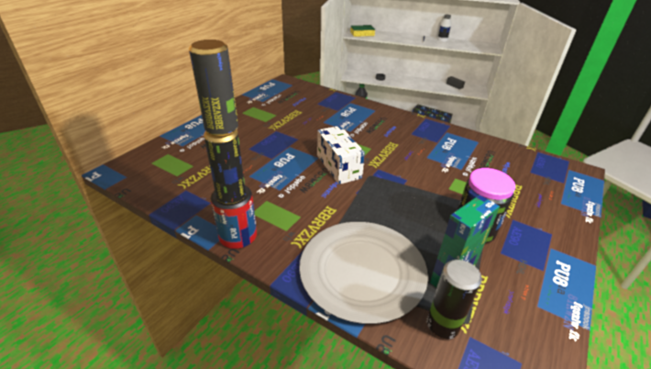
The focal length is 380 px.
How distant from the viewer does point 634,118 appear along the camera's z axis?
7.480 ft

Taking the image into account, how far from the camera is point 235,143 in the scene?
610 mm

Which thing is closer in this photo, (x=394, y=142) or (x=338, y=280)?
(x=338, y=280)

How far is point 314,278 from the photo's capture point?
2.202 ft

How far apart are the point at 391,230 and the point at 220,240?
33.6 centimetres

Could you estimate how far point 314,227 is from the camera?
791 millimetres

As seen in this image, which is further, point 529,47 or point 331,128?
point 529,47

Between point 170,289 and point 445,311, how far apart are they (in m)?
1.058

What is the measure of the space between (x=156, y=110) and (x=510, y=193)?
0.880 metres

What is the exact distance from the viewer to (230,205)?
2.208 feet

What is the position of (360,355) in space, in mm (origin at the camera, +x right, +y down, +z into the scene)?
(134, 650, 1440)

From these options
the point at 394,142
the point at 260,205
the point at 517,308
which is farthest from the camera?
the point at 394,142

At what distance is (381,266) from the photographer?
70.5cm

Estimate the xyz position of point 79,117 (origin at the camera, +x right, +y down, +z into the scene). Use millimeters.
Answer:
(-550, -150, 859)

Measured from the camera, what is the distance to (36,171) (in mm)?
2297

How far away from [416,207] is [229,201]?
0.411 metres

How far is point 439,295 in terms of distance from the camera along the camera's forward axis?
1.825 feet
